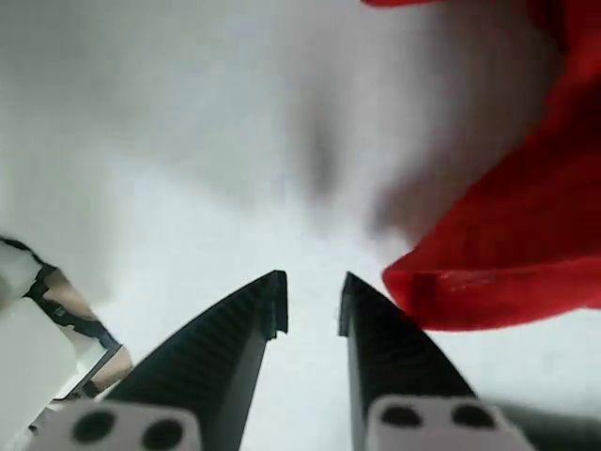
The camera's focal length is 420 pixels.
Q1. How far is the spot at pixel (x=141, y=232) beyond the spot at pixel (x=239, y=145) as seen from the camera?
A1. approx. 3 cm

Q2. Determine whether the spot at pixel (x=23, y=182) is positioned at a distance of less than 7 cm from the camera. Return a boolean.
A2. false

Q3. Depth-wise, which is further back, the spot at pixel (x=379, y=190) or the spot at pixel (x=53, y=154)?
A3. the spot at pixel (x=53, y=154)

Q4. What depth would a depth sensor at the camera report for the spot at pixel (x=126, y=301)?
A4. approx. 19 cm

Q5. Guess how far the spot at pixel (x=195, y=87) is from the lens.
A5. approx. 13 cm

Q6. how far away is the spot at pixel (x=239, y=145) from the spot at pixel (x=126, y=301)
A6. approx. 10 cm

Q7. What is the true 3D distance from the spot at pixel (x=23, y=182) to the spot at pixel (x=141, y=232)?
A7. approx. 5 cm

